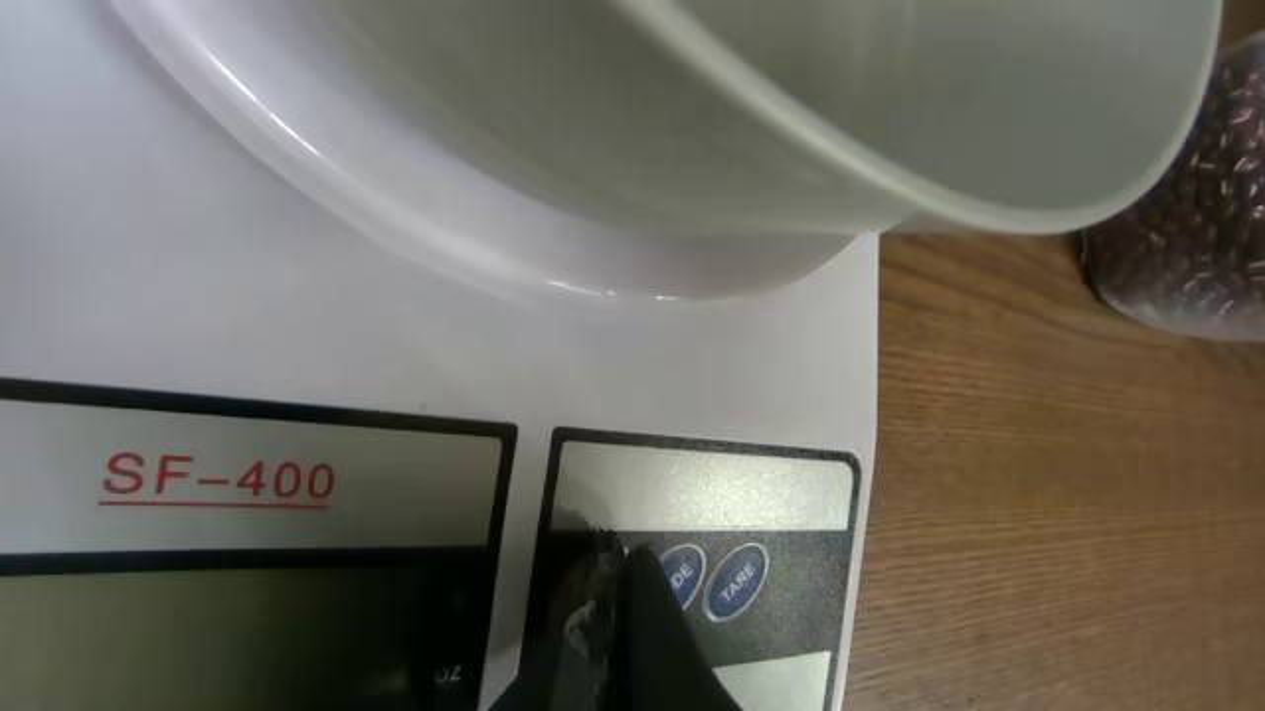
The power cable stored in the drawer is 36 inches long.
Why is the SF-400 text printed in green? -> The SF-400 text is actually red, not green.
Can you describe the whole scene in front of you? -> A white scale marked SF-400 sits on a wood-grain surface, with a pale, rounded container above its top. Its front has a display and a dark panel with blue oval buttons, partly hidden by a dark gripper tip. At the right edge is part of a clear container filled with small dark brown pieces.
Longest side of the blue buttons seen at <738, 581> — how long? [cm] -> 1.5cm.
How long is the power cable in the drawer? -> The power cable is 36 inches long.
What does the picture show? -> It shows a close-up of a white digital scale with a pale bowl-like container on top, sitting on a brown wood-grain surface.
